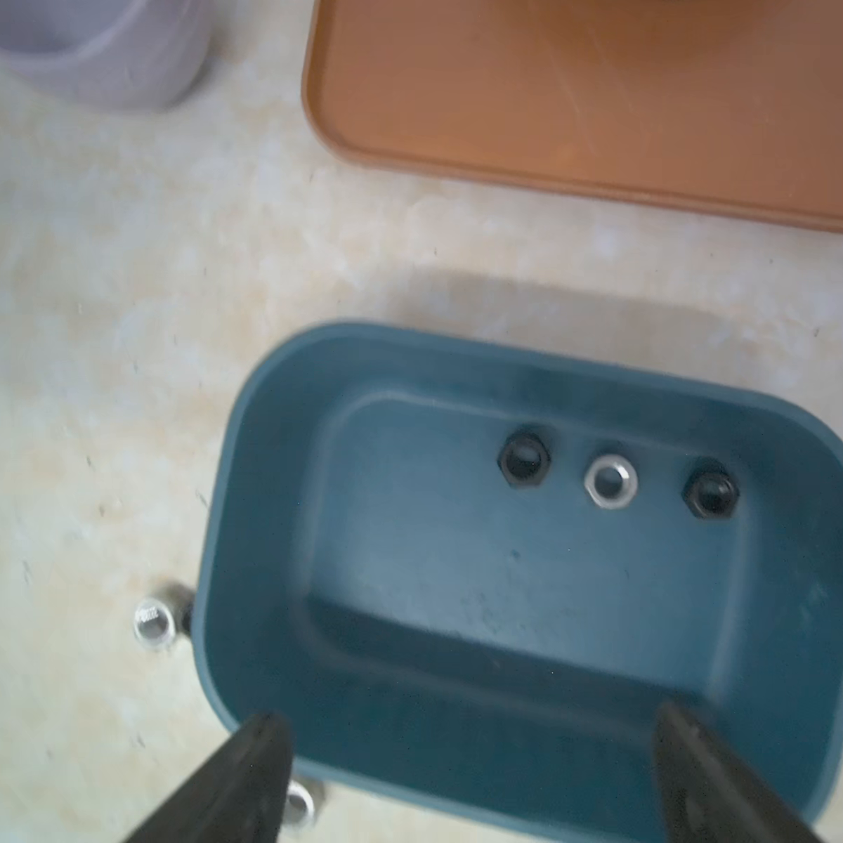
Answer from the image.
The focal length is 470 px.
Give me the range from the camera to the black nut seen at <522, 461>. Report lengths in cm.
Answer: roughly 23.5 centimetres
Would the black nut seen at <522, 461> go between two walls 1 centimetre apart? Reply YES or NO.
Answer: NO
